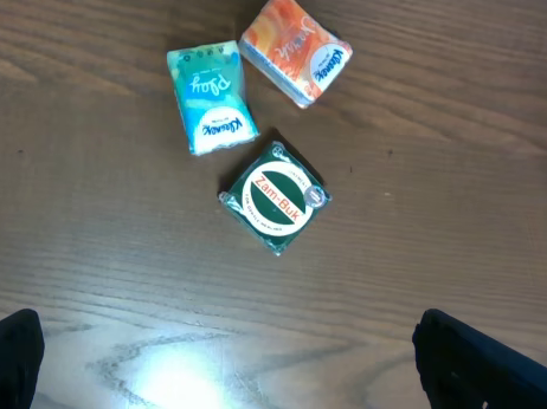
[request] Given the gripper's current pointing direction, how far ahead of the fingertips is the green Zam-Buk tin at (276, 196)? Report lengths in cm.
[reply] 19.0 cm
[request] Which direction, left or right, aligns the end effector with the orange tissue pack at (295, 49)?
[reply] Right
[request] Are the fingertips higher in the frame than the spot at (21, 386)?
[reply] Yep
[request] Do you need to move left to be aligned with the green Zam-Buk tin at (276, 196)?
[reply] Nope
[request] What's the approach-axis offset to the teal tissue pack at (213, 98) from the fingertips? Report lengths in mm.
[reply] 206 mm
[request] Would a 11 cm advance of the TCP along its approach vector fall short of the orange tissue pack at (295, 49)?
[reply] Yep
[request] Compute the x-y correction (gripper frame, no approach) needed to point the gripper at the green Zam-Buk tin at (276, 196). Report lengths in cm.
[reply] Right 3.7 cm, then down 5.5 cm
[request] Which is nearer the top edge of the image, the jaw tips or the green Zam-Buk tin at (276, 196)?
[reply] The green Zam-Buk tin at (276, 196)
